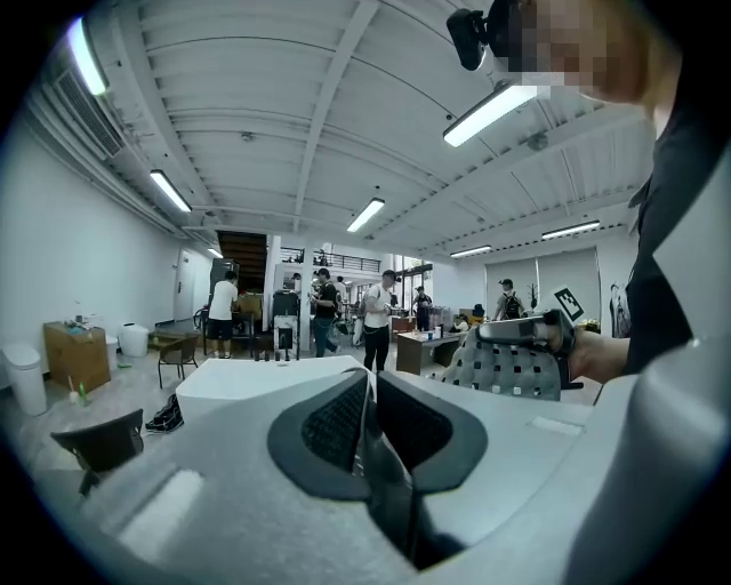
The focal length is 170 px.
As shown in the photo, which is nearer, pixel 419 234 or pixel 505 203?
pixel 505 203

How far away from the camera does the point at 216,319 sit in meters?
2.440

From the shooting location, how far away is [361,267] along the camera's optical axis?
5678 mm

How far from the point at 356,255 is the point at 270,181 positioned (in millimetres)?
3780

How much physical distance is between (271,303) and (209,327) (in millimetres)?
1622

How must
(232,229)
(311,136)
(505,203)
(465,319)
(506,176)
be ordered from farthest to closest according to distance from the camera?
(465,319), (232,229), (505,203), (506,176), (311,136)

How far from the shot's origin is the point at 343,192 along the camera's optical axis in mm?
2428

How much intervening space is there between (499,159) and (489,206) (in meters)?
1.246

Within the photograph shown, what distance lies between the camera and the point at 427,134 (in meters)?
1.298

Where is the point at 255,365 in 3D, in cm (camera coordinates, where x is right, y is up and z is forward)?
(-102.9, -68.7, 133.4)

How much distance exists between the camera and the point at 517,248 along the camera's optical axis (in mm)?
4110

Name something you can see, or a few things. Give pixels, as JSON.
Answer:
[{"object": "mat", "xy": [508, 367]}]

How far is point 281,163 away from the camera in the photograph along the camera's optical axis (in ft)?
5.696

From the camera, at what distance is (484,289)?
16.372 feet

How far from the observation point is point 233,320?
2.982 meters

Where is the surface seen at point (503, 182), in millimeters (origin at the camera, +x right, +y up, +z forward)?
(1844, 1476, 1769)

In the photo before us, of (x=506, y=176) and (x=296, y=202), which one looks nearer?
(x=506, y=176)

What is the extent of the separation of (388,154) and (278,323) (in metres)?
3.198
